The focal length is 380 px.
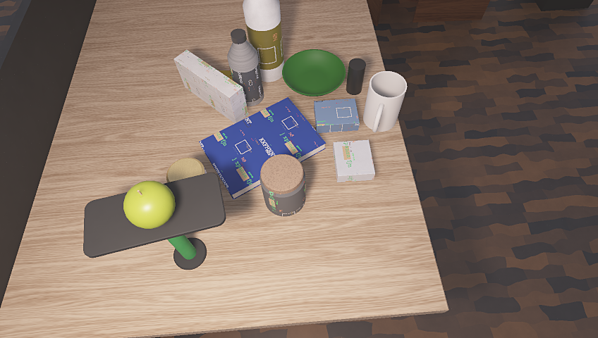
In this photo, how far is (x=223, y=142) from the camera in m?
0.80

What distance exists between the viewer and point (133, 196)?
1.575 feet

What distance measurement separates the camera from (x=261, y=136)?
803mm

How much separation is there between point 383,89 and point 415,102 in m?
1.17

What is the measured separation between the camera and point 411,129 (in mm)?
1814

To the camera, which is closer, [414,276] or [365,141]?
[414,276]

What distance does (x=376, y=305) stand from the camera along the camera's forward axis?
64.4 cm

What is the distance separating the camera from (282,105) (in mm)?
846

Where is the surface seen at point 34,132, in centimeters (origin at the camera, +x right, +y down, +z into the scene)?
(-54.9, -7.6, 78.3)

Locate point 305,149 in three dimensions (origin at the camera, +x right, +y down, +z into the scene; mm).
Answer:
(14, -40, 784)

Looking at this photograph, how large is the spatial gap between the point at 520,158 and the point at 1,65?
6.145 ft

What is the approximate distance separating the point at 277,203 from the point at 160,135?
34.3 cm

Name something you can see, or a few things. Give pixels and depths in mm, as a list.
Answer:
- bottle [245, 67]: 772 mm
- box [353, 161]: 759 mm
- jar [283, 184]: 644 mm

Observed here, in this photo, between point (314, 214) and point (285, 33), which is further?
point (285, 33)

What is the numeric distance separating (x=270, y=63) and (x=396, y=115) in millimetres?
308

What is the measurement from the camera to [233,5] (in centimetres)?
106.4

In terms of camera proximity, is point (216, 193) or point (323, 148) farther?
point (323, 148)

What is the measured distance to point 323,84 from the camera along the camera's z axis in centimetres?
89.9
